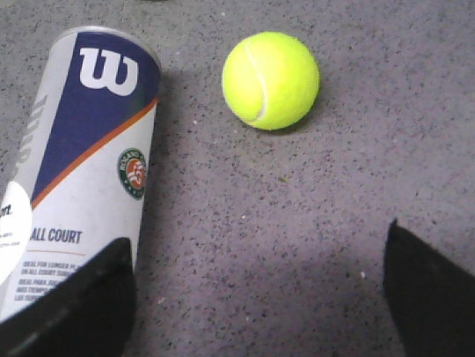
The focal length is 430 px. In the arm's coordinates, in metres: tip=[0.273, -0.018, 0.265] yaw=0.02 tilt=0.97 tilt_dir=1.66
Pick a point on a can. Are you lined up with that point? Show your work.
Can: pixel (75, 194)
Going straight down, the gripper lands at: (287, 355)
Error right in the picture: about -0.097 m
Error up in the picture: about 0.064 m
Picture right, in the arm's axes = (cos(yaw), sin(yaw)) = (cos(0.02), sin(0.02)) = (1.000, 0.020)
Picture up, in the arm's axes = (-sin(yaw), cos(yaw)) = (-0.020, 1.000)
Move = error right * picture right + error up * picture up = -0.097 * (1.000, 0.020) + 0.064 * (-0.020, 1.000) = (-0.098, 0.062) m
Target = tip + move = (0.273, -0.018) + (-0.098, 0.062) = (0.175, 0.044) m
Distance to move = sqrt((-0.098)^2 + 0.062^2) = 0.116 m
Lined up (within 0.02 m)? 0.116 >= 0.02, so no
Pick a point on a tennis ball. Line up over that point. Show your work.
Tennis ball: pixel (270, 70)
Going straight down, the gripper lands at: (287, 355)
Error right in the picture: about 0.003 m
Error up in the picture: about 0.148 m
Picture right, in the arm's axes = (cos(yaw), sin(yaw)) = (cos(0.02), sin(0.02)) = (1.000, 0.020)
Picture up, in the arm's axes = (-sin(yaw), cos(yaw)) = (-0.020, 1.000)
Move = error right * picture right + error up * picture up = 0.003 * (1.000, 0.020) + 0.148 * (-0.020, 1.000) = (0.000, 0.148) m
Target = tip + move = (0.273, -0.018) + (0.000, 0.148) = (0.273, 0.130) m
Distance to move = sqrt(0.000^2 + 0.148^2) = 0.148 m
Already lined up (within 0.02 m)? 0.148 >= 0.02, so no
